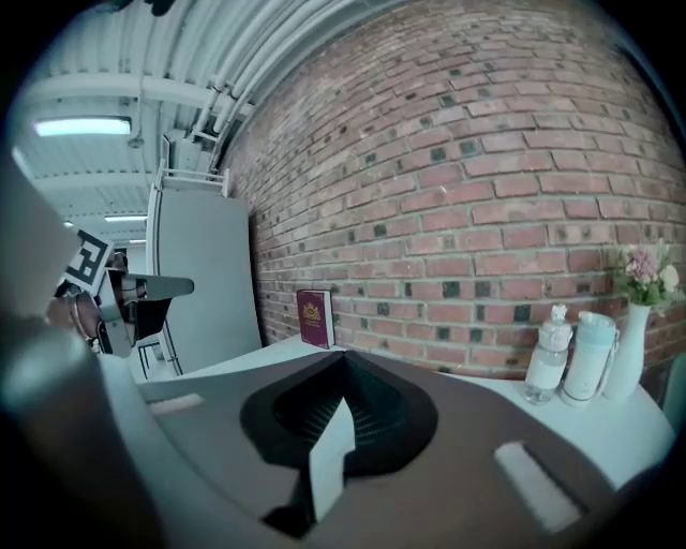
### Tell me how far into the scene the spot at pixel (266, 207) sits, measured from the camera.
836 mm

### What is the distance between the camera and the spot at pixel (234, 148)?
1267 mm

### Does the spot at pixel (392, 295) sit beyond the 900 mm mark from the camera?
nope

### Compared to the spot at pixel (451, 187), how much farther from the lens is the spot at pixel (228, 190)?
964 mm

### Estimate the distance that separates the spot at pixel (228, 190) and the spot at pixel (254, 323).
1335 mm

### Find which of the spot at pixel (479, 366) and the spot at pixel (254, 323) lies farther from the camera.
the spot at pixel (254, 323)

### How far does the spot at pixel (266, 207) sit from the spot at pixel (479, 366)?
1136 mm

